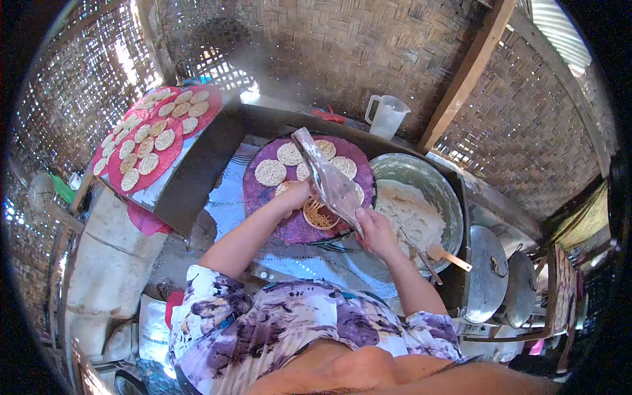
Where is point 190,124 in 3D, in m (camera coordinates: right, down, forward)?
(-0.412, -0.243, 0.538)

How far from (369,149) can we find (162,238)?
1565mm

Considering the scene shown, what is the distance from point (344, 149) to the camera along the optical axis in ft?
1.96

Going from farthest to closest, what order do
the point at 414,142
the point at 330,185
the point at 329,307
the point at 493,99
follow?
the point at 414,142 → the point at 493,99 → the point at 330,185 → the point at 329,307

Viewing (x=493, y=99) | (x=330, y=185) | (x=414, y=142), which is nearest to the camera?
(x=330, y=185)

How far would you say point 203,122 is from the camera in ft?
1.82

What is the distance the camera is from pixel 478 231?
65.3 centimetres

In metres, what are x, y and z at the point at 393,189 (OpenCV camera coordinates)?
(0.297, -0.033, 0.734)

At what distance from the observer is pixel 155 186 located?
17.10 inches

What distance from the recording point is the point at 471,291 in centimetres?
53.5

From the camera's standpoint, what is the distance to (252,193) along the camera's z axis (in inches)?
19.13

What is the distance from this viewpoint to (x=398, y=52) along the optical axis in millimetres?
496

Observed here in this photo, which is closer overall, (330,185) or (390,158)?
(330,185)

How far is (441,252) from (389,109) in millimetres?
534

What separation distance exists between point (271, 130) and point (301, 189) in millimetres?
569

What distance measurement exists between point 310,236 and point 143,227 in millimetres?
699

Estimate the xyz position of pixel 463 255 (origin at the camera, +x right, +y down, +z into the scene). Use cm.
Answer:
(46.6, 17.8, 49.5)

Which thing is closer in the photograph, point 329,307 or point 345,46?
point 329,307

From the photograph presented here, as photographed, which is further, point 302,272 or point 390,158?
point 390,158

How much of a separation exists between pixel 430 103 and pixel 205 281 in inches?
33.66

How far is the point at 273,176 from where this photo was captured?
1.671ft

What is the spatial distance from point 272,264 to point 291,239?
8.82 inches

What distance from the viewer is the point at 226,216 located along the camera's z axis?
66.5 centimetres
